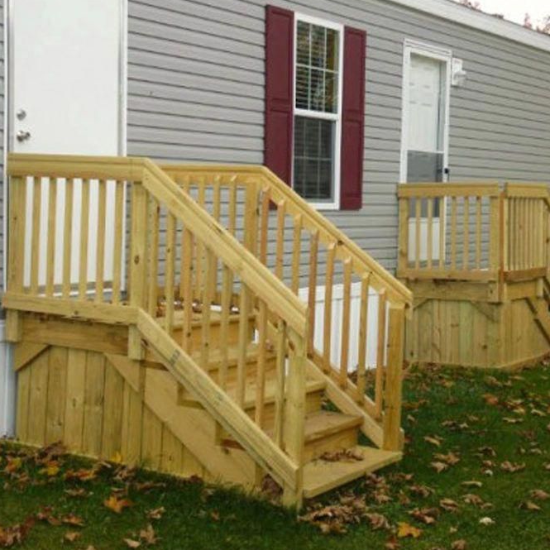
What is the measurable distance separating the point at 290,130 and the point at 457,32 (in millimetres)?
3300

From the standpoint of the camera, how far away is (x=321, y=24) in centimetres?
898

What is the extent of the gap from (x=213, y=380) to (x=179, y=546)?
108cm

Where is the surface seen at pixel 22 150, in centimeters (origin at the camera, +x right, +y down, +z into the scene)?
(-150, -74, 624)

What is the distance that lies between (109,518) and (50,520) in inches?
10.6

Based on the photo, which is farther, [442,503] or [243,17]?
[243,17]

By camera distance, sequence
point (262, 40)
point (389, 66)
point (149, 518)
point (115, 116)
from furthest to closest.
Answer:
point (389, 66), point (262, 40), point (115, 116), point (149, 518)

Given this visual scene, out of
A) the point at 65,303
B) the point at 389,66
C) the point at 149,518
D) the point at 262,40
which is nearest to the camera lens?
the point at 149,518

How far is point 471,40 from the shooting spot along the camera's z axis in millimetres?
11227

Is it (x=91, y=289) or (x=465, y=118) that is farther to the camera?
(x=465, y=118)

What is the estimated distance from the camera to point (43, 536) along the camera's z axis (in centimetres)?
465

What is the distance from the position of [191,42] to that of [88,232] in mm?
2296

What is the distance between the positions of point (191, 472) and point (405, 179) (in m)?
5.47

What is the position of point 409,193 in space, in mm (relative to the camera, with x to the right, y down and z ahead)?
(1278, -768, 9919)

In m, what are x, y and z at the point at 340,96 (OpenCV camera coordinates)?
(0.57, -1.56, 9.16)

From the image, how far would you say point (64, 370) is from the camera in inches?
235

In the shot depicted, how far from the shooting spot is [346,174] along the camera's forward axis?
30.4 ft

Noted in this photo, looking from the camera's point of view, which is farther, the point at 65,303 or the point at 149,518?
the point at 65,303

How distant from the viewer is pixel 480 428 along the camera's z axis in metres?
6.93

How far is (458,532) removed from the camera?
485 centimetres

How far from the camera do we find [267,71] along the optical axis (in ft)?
27.3

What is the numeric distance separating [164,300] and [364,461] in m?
1.96

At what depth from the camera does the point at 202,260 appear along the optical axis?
6903 millimetres
